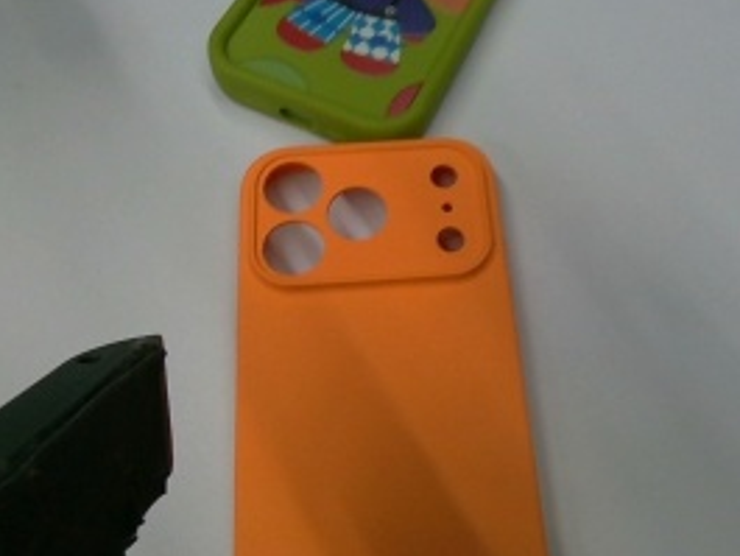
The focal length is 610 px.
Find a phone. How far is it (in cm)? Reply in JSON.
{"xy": [339, 48], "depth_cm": 19.6}
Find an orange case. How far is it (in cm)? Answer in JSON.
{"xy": [392, 540], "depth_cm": 14.6}
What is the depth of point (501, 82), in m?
0.205
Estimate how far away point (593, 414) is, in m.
0.166
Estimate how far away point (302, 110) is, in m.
0.189
